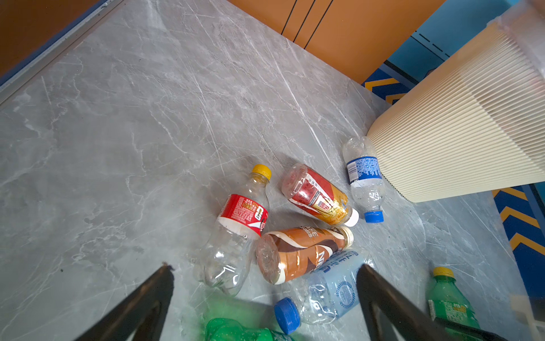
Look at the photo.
Relative to the wahaha bottle at <222, 268>, does the green bottle at <451, 307> belong to the foreground or the background of the shot?
the background
Suppose a bug flipped the camera feed horizontally. Would the yellow cap at <262, 169> then show up to the right or left of the green bottle at <451, 307>?
right
If this photo were placed immediately to the left of another photo, would the green bottle at <451, 307> be closer to the join than to this photo's outer edge?
yes
Using a heat-style depth colormap where near is light and far is dark, would the wahaha bottle at <222, 268> or the green bottle at <451, 307> be the lighter patch? Answer the wahaha bottle at <222, 268> or the green bottle at <451, 307>.
the wahaha bottle
